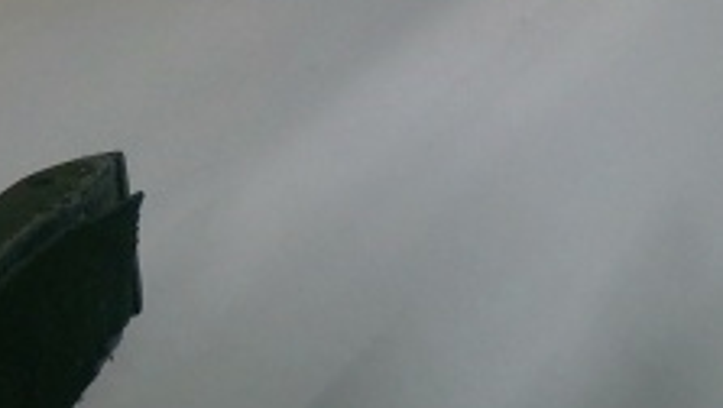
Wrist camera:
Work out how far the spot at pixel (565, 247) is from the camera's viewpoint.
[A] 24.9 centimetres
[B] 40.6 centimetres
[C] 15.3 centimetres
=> C
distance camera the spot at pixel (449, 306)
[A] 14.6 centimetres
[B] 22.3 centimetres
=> A
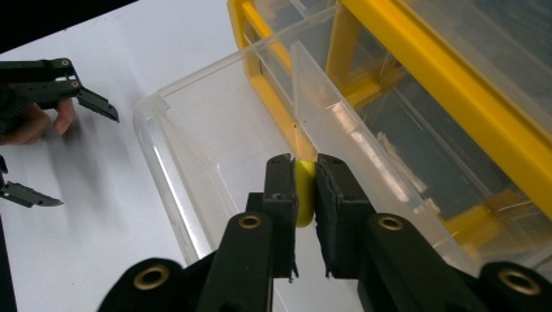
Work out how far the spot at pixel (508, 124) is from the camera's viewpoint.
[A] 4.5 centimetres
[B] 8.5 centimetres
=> B
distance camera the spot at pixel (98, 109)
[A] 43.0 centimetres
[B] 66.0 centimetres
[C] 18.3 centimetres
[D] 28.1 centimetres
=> D
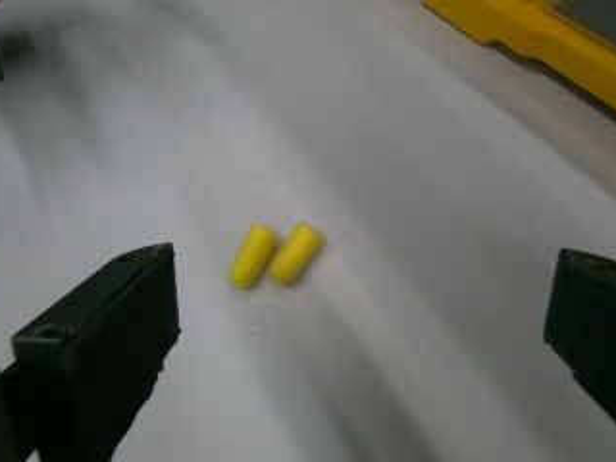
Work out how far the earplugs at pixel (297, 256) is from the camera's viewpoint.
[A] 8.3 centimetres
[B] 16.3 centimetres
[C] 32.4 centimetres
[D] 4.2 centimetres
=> B
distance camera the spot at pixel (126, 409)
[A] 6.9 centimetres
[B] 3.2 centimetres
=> A
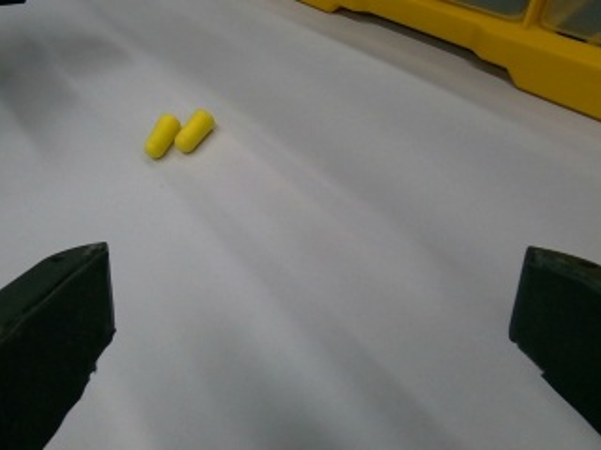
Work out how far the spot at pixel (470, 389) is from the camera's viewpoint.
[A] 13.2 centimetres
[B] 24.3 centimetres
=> A
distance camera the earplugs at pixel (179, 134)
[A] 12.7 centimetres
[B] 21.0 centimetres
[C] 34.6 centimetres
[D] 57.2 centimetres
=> B
